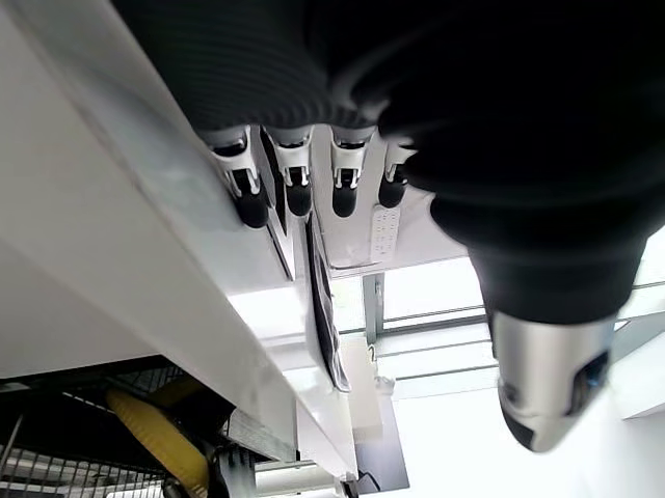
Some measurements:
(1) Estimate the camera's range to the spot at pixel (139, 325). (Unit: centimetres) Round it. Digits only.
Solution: 14
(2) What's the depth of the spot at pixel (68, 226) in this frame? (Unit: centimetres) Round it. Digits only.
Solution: 10
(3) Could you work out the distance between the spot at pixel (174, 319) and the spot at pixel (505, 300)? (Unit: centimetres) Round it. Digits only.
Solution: 13
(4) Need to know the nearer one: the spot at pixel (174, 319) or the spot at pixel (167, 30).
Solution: spot at pixel (167, 30)
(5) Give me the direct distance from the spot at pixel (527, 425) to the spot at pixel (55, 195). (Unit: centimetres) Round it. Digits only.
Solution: 16
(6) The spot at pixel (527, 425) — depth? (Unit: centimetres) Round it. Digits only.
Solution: 11
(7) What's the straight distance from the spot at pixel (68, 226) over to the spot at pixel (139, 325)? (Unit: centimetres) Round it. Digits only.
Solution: 6
